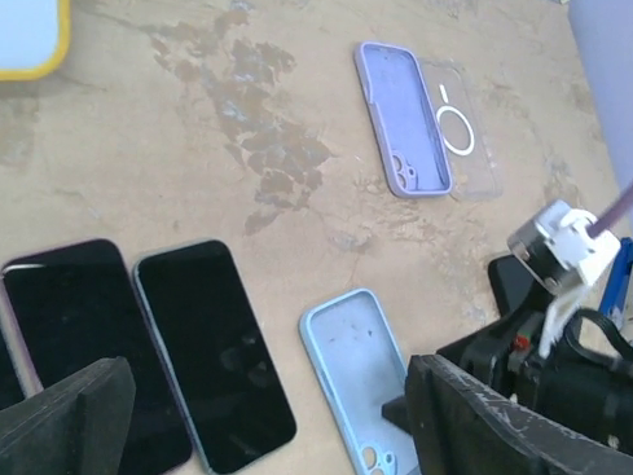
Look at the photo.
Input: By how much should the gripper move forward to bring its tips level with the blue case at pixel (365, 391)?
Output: Looks like 13.7cm.
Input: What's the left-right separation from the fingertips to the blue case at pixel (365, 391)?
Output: It's 5.7cm right.
